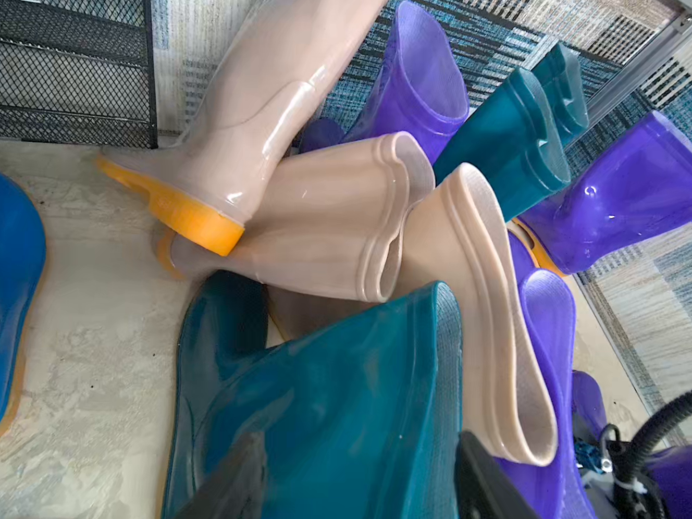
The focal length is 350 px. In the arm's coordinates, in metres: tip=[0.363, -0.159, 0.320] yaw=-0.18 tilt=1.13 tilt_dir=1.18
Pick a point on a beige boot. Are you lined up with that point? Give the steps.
Beige boot: pixel (202, 181)
Going straight down, the gripper lands at: (232, 496)
Offset right in the picture ≈ -0.079 m
Offset up in the picture ≈ 0.191 m
Picture right, in the arm's axes = (cos(yaw), sin(yaw)) = (cos(-0.18), sin(-0.18)) = (0.984, -0.179)
Picture up, in the arm's axes = (-sin(yaw), cos(yaw)) = (0.179, 0.984)
Move = offset right × picture right + offset up × picture up = -0.079 × (0.984, -0.179) + 0.191 × (0.179, 0.984) = (-0.044, 0.202) m
Target = tip + move = (0.363, -0.159) + (-0.044, 0.202) = (0.319, 0.043) m
Distance to move = √((-0.044)² + 0.202²) = 0.207 m
Lined up (within 0.02 m)? 0.207 ≥ 0.02, so no
